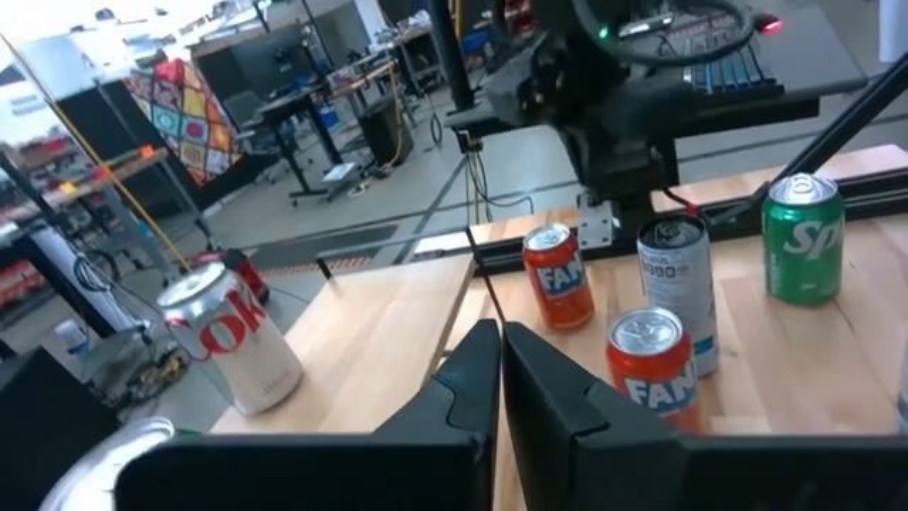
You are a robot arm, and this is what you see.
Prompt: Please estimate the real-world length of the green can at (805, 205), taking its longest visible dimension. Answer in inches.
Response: Approx. 5.2 in

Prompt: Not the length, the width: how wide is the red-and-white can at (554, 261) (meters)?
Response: Approx. 0.059 m

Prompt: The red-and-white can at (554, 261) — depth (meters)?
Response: Approx. 0.506 m

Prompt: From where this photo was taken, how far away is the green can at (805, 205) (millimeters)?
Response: Approx. 416 mm

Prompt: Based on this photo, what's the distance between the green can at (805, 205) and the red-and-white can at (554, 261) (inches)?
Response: Approx. 9.3 in

